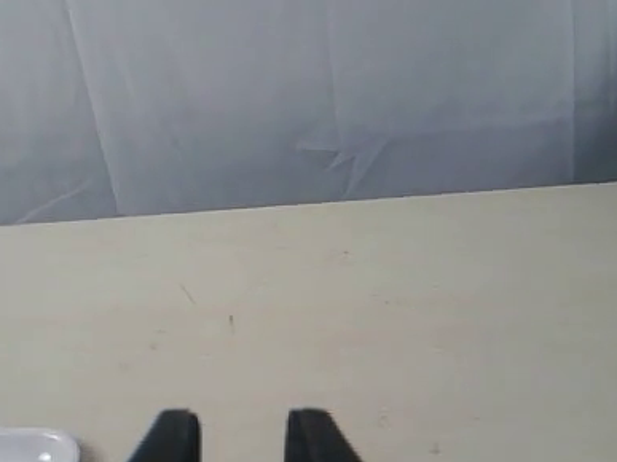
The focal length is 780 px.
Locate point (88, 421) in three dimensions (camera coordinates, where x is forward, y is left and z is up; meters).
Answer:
(0.469, 0.134, -0.117)

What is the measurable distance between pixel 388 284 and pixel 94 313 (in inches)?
8.66

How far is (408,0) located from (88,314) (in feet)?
1.331

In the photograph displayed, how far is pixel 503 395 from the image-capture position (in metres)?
0.468

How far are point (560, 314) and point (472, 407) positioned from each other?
0.115 meters

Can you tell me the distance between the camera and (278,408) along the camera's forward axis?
47.0 cm

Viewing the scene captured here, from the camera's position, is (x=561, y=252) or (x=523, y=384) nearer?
(x=523, y=384)

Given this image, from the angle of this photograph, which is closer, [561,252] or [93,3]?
[561,252]

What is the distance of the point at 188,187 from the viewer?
0.844 meters

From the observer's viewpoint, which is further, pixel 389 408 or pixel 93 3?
pixel 93 3

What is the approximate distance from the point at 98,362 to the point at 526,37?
1.596 ft

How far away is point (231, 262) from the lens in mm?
634

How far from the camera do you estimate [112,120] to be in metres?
0.815

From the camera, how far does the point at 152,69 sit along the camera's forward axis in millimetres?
786

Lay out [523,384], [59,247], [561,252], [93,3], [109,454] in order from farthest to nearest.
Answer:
[93,3] > [59,247] > [561,252] > [523,384] > [109,454]

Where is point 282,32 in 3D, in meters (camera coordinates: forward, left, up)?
(0.759, 0.025, 0.189)

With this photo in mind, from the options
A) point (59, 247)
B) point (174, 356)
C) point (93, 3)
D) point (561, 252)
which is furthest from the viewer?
point (93, 3)

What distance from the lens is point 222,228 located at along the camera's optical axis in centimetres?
68.7

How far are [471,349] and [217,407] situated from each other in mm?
165

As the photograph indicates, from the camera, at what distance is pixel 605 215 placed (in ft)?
2.151

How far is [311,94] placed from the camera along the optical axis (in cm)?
78.7

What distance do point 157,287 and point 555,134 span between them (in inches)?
16.61

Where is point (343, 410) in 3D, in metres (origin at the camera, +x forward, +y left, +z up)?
(0.465, -0.021, -0.106)
